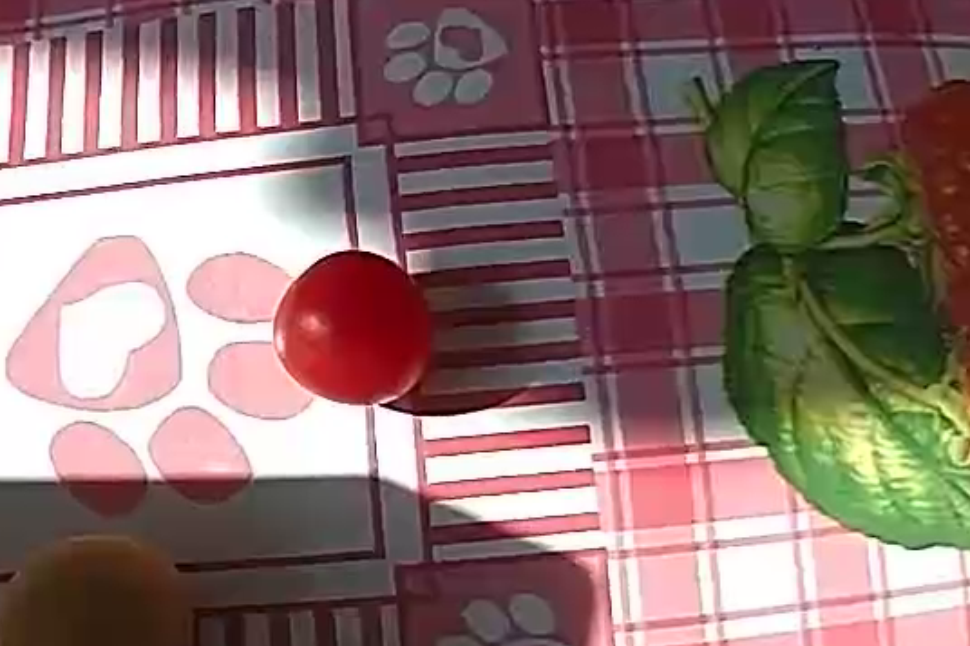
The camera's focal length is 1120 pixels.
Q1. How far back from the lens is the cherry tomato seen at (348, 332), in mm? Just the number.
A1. 149

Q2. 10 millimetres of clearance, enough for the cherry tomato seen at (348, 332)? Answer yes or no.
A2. No

